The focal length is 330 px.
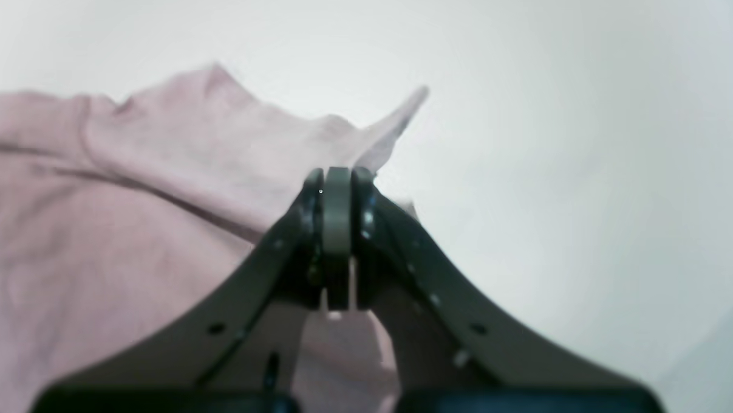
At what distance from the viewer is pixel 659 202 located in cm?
23.1

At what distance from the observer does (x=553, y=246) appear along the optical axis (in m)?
0.222

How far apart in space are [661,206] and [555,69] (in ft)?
0.398

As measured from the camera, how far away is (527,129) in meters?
0.231

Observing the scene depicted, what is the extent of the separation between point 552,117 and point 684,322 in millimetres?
167

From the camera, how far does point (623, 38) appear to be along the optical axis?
240mm

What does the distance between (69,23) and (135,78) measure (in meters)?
0.058

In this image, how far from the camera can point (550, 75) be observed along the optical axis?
236 mm

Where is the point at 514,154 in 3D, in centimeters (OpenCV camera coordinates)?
(10.2, -3.5, 22.8)

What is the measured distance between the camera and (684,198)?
0.233 meters

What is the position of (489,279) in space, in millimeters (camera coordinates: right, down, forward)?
(80, 47, 214)

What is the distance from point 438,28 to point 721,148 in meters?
0.226

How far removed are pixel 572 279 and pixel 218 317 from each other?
23.0 cm

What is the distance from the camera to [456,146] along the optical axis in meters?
0.226

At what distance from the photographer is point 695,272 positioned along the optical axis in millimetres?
227

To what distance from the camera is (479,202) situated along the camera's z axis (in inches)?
8.72

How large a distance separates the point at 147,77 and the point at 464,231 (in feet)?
0.754

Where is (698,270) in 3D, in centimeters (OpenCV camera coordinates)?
(23.2, 4.5, 22.8)
